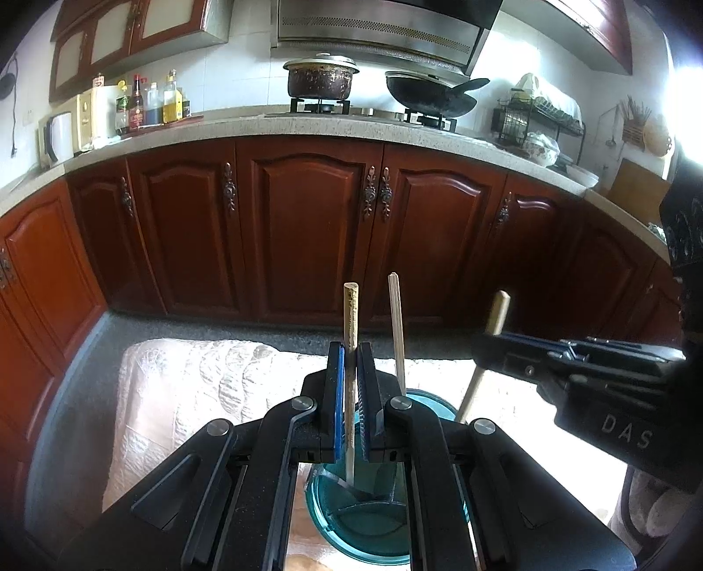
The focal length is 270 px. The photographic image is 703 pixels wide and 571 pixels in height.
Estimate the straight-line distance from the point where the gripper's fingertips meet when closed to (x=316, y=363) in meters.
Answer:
0.17

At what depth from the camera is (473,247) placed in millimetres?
828

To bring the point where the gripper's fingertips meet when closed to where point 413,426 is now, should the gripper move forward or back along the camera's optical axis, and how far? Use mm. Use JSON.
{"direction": "back", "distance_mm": 63}

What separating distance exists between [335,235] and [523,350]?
0.72m

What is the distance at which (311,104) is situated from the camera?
30.16 inches

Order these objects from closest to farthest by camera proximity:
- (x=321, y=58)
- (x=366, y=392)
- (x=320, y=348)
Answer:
(x=366, y=392)
(x=321, y=58)
(x=320, y=348)

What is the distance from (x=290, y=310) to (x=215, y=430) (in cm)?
92.3

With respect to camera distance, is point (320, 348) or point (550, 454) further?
point (320, 348)

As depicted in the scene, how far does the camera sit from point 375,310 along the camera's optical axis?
3.235 feet

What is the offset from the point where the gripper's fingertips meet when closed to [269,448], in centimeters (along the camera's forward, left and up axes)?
(-7.2, 2.0, -0.6)

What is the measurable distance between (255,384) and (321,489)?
0.15 metres

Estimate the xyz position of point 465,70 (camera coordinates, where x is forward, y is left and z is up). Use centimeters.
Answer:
(82.9, -52.4, 96.7)

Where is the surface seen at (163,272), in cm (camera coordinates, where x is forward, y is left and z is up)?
(83.0, 67.7, 5.6)

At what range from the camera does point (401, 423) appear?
0.238ft

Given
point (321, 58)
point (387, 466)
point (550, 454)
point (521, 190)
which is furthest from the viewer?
point (521, 190)

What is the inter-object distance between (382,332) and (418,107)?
859 millimetres

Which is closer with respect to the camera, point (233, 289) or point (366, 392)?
point (366, 392)

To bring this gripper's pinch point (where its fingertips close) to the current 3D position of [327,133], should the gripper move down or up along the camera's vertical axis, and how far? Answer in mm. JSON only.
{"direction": "up", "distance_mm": 417}

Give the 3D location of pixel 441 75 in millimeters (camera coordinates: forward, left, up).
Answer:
(892, -425, 958)

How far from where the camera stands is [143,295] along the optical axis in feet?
2.90

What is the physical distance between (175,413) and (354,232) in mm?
669

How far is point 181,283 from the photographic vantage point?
0.86 meters

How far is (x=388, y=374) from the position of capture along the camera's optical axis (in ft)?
0.33

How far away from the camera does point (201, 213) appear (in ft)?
2.35

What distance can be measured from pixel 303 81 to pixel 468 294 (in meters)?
0.94

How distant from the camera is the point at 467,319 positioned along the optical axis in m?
1.04

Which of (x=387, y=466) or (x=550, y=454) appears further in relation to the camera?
(x=550, y=454)
